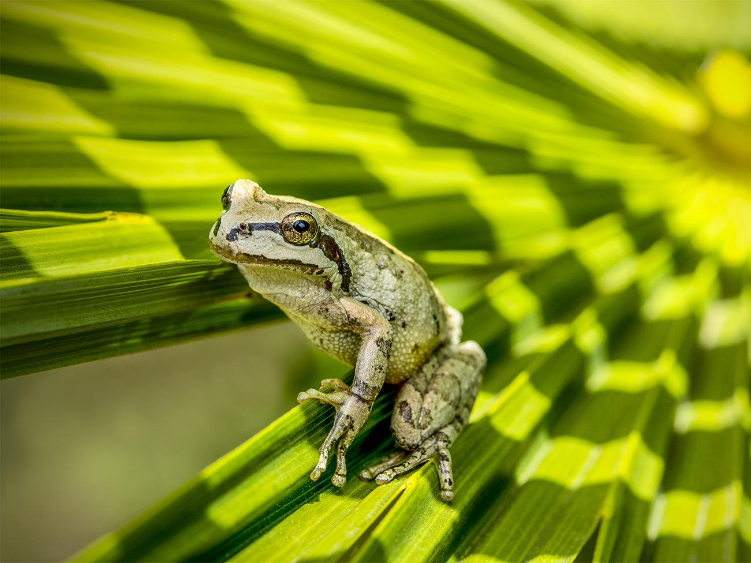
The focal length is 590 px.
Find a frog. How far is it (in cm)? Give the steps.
Position in the image: (358, 324)
Edges: (241, 179), (451, 498)
Size in pixels = sqrt((451 - 241)^2 + (498 - 179)^2) = 382 px
Physical size: about 3.7 cm
Distance = focal length * physical size / size in pixels = 590 * 3.7 / 382 = 5.7 cm
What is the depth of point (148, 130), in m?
0.06
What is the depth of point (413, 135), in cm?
6.9
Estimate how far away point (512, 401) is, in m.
0.06
